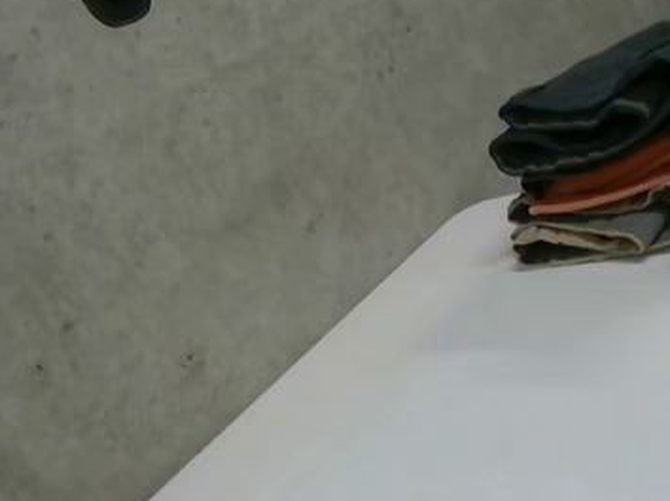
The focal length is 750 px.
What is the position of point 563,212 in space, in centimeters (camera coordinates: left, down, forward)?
(-20.2, -3.3, 64.2)

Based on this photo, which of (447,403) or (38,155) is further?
(38,155)

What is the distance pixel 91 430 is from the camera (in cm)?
67.3

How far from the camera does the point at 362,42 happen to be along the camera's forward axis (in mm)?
924

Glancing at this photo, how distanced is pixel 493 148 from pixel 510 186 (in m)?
0.425

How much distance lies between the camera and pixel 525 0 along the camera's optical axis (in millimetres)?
1166

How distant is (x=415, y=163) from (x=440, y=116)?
90 mm

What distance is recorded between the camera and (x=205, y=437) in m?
0.737

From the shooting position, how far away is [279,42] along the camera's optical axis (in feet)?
2.762

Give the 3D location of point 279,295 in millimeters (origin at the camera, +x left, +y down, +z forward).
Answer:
(57, 47, 806)

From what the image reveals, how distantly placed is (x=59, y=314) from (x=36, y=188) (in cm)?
11.1

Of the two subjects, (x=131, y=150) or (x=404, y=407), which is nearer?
(x=404, y=407)

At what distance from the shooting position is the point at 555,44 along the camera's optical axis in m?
1.209

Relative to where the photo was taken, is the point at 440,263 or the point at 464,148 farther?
the point at 464,148

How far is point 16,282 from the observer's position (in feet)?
2.119

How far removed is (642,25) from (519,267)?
96.0 cm

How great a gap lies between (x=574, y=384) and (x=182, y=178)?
0.434m

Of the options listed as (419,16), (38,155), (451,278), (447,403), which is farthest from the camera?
(419,16)

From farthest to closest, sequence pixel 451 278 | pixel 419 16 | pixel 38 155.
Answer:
pixel 419 16, pixel 451 278, pixel 38 155

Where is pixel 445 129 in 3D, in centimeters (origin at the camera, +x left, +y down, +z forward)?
(-15.3, -16.7, 100.4)

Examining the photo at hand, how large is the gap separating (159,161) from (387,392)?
31.5cm

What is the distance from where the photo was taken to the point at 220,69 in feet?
2.590

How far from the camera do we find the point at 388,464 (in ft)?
1.746
